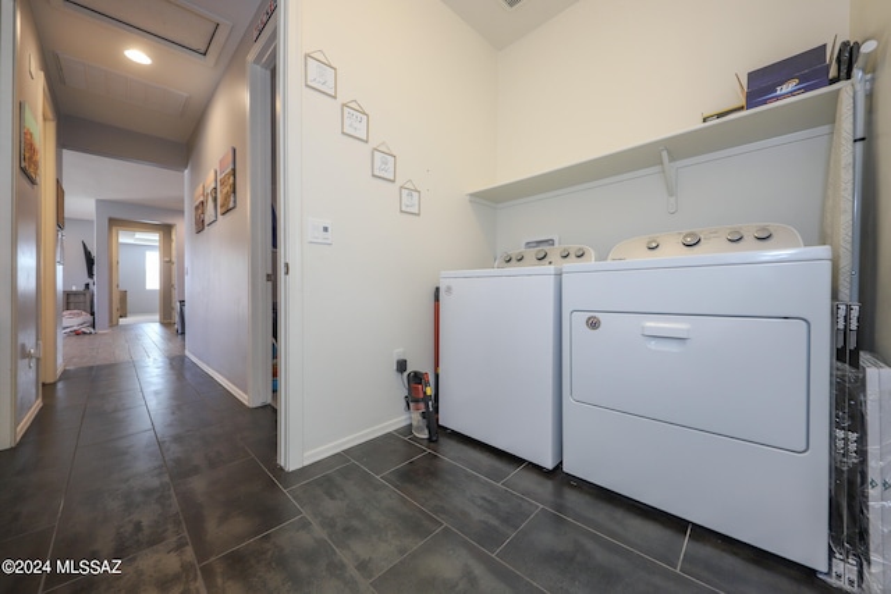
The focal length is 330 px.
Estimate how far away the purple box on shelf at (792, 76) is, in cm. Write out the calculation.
Opposite edges: (745, 91), (829, 64)
True size ≈ 32.0 cm
Size in the image = sqrt((829 - 745)^2 + (91 - 64)^2) = 88 px
Distance = focal length * true size / size in the image = 330 * 32.0 / 88 = 120.0 cm
